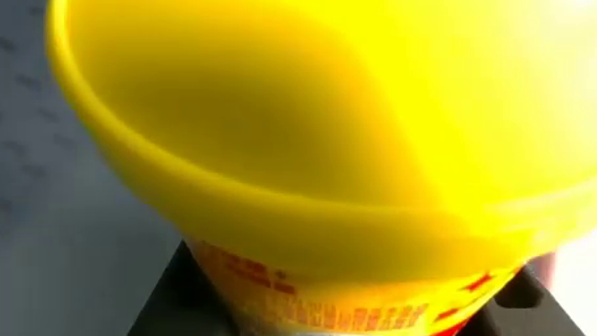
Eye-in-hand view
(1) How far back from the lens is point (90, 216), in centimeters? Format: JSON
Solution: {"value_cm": 25.3}
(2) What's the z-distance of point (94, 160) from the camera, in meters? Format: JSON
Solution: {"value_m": 0.276}
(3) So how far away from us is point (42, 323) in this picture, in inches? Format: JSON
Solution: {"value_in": 8.6}
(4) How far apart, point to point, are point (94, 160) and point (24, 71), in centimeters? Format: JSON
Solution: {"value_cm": 6.8}
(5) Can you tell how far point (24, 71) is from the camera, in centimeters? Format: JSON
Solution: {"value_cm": 22.7}
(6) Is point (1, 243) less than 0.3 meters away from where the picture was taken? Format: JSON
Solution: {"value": true}
